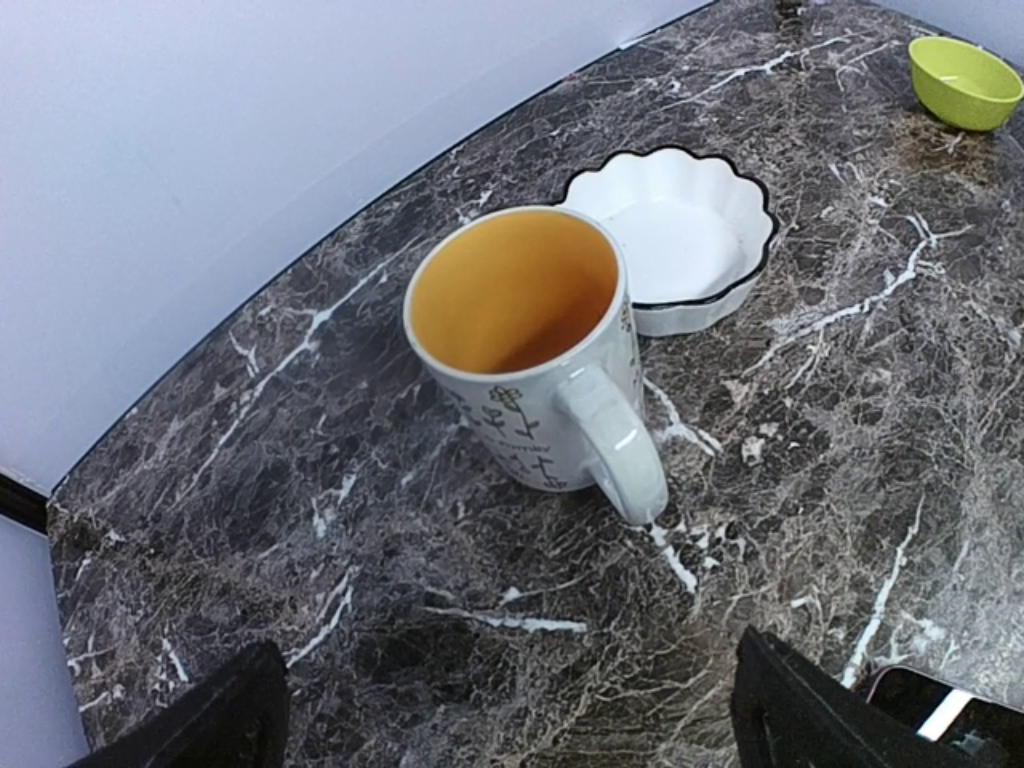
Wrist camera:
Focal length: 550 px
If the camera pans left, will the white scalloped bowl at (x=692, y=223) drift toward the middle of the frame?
No.
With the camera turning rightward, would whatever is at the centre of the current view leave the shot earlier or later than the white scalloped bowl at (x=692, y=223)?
Earlier.
